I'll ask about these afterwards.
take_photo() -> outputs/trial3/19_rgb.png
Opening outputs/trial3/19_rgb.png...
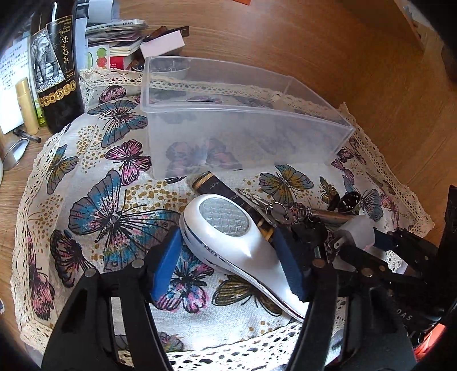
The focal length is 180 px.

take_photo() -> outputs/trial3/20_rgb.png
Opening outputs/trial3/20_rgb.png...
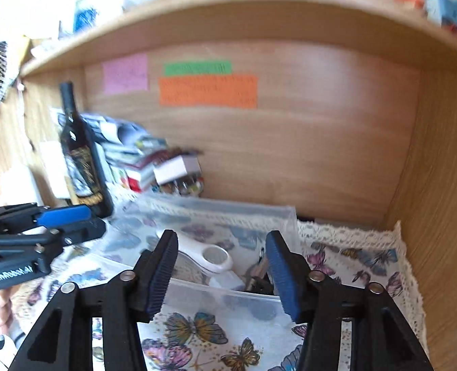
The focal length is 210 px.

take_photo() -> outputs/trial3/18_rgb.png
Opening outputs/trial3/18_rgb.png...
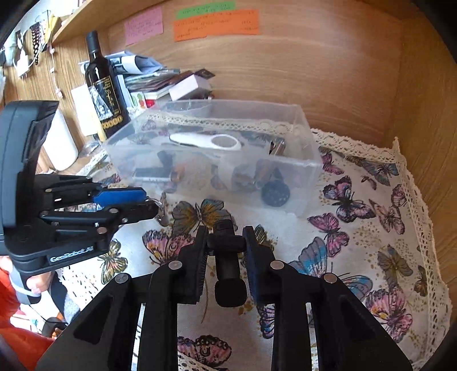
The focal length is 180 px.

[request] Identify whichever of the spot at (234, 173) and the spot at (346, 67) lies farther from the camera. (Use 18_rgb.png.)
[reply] the spot at (346, 67)
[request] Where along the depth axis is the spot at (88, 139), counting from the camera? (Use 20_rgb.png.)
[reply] 31.8 cm
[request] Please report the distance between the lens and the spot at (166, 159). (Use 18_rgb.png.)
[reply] 17.5 cm
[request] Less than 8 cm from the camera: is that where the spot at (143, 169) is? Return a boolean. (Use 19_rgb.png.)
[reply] false
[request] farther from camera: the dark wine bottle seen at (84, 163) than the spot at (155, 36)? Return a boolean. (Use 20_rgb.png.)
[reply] true
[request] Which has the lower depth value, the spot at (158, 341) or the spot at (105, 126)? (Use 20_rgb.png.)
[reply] the spot at (158, 341)
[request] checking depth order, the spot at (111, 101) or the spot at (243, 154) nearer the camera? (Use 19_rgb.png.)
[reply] the spot at (243, 154)
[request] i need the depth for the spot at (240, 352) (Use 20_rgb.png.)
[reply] 18.3 cm
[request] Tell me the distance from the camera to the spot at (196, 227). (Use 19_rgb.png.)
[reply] 10.0 cm
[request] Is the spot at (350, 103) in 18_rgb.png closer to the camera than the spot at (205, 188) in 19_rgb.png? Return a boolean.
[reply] false
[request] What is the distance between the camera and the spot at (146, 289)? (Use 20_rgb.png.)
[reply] 6.6 cm
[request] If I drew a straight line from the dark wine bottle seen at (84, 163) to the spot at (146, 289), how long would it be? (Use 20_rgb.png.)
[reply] 35.0 cm
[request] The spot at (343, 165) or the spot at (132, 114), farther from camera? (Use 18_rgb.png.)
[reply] the spot at (132, 114)
